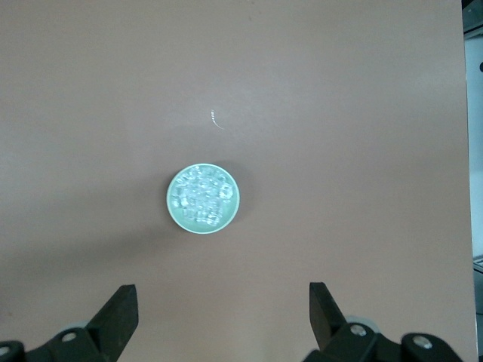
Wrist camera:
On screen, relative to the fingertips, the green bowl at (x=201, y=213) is higher.
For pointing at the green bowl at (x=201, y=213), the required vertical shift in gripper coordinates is down.
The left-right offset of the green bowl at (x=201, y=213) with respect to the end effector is 6.6 centimetres to the left.
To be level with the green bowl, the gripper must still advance 40.7 centimetres.
